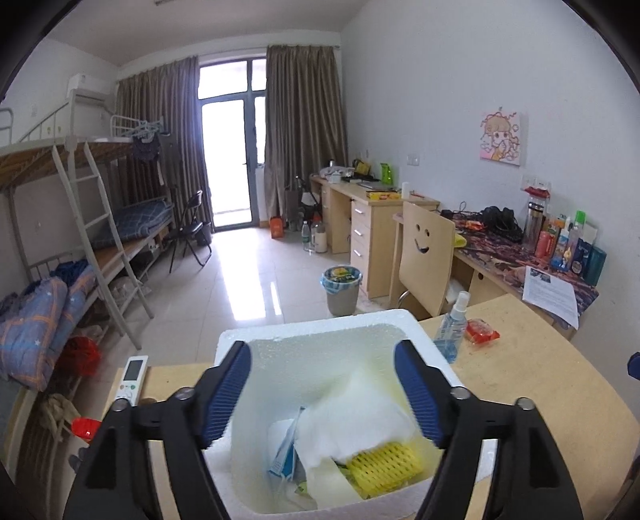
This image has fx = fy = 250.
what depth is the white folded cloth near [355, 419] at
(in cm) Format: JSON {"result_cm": 20.6}
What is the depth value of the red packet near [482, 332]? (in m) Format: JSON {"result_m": 0.381}
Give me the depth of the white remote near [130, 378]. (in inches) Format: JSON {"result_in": 11.6}
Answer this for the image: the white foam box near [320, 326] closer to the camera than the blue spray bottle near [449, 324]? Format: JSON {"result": true}
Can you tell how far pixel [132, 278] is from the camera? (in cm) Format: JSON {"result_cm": 144.7}
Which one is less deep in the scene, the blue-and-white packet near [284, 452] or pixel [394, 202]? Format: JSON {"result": "blue-and-white packet near [284, 452]"}
